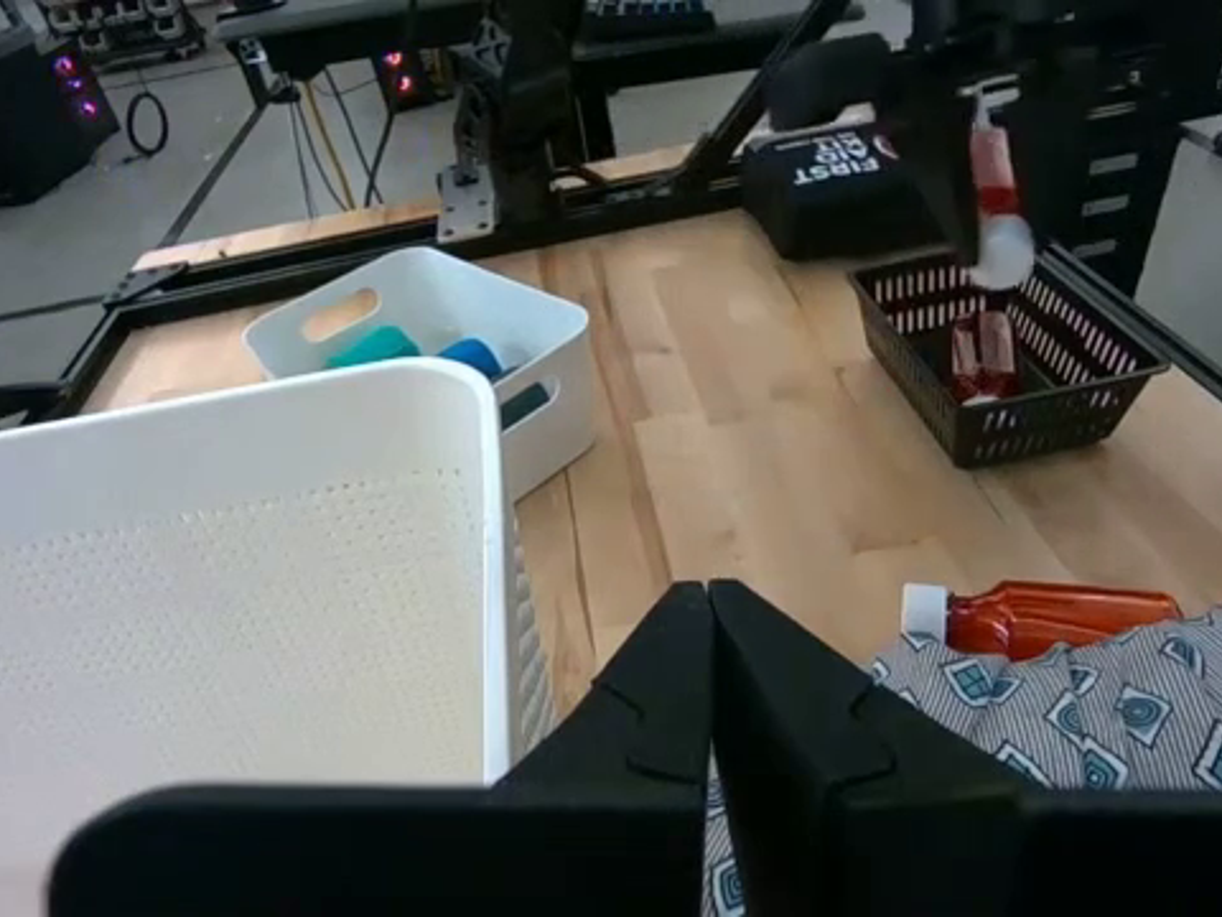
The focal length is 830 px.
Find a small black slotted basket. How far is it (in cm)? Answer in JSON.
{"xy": [1088, 403], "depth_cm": 42.2}
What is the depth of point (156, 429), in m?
0.171
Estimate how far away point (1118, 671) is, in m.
0.286
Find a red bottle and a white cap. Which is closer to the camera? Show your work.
Red bottle: at (1009, 622), depth ≈ 33.7 cm
White cap: at (1009, 253), depth ≈ 37.1 cm
Comparison: 33.7 < 37.1
Answer: red bottle
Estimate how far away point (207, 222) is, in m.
3.364
